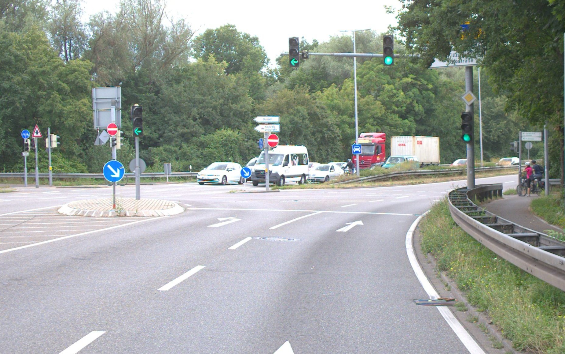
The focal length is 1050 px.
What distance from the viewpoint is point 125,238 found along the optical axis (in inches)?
842

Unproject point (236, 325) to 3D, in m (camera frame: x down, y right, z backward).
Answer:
(1.39, -0.43, -9.86)

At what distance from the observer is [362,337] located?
944cm

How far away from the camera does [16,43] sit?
7723cm

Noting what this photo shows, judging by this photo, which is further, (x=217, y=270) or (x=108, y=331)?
(x=217, y=270)

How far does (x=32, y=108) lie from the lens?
249 ft

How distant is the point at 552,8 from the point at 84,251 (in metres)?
8.53

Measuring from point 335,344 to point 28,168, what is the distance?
72129 millimetres

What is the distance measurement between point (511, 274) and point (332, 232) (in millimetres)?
12910

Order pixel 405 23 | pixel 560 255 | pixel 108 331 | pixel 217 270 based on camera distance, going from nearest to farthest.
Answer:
1. pixel 108 331
2. pixel 560 255
3. pixel 217 270
4. pixel 405 23

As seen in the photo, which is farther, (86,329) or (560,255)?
(560,255)

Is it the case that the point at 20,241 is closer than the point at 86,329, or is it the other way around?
the point at 86,329

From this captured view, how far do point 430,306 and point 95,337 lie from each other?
4422 mm

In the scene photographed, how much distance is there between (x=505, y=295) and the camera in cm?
1026

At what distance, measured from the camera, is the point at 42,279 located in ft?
43.6

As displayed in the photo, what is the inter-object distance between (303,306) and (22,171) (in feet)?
228

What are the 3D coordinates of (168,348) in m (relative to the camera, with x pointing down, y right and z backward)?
(1.37, -0.93, -8.47)

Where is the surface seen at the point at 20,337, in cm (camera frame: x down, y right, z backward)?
(134, -222, -888)

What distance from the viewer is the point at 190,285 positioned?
42.5 ft

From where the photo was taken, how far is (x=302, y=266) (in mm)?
16004

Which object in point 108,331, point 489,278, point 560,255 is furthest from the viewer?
point 489,278

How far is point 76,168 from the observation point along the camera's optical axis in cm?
7703

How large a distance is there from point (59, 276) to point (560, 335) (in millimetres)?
7656
